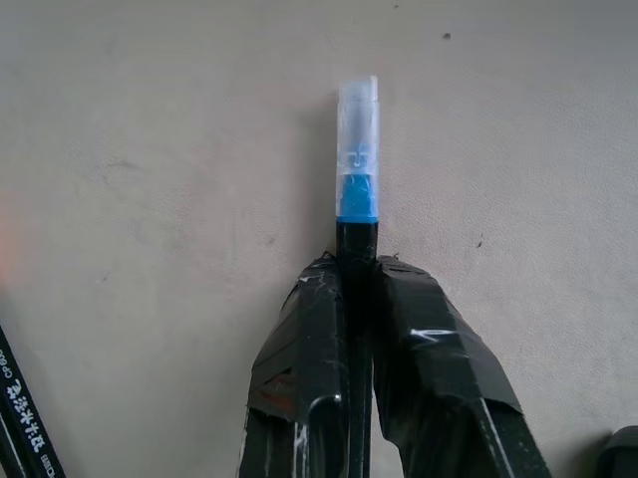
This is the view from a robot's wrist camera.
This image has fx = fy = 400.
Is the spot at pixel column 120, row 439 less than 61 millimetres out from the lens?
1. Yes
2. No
2.

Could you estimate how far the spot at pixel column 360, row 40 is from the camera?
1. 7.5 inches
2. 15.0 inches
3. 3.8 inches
3.

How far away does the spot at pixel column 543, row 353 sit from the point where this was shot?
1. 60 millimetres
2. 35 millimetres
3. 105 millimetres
3.

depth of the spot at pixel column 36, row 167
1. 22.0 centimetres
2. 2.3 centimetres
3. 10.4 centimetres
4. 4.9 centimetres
3.

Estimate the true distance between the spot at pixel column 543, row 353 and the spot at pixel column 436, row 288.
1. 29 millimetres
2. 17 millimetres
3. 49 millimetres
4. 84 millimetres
3.

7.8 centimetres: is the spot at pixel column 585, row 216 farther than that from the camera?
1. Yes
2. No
1.

